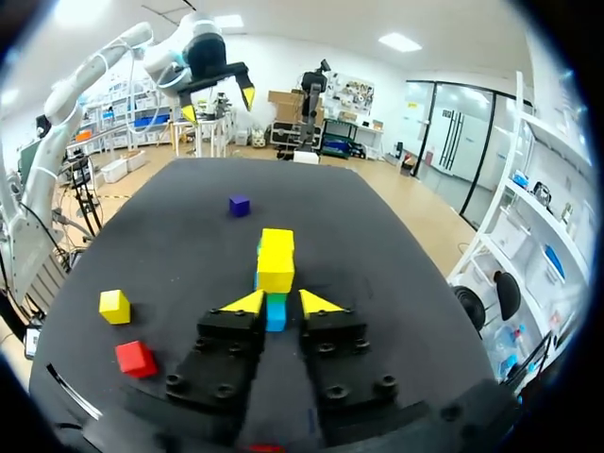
Compared with the point at 341,317, the point at 444,192 is farther from the lens by 2.80 metres.
Compared with the point at 183,132, the point at 149,82 is farther from the lens by 0.40 metres.
The camera is separated from the point at 234,56 by 2.90 metres.
From the viewpoint of this photo, the point at 250,148 is 3.66 metres away.
Relative to the camera, the point at 409,68 sits at a depth of 2.99 metres.
The point at 149,82 and the point at 183,132 are 2.35 metres apart.
The estimated distance from the point at 444,192 to the point at 250,148 is 3.85 metres.
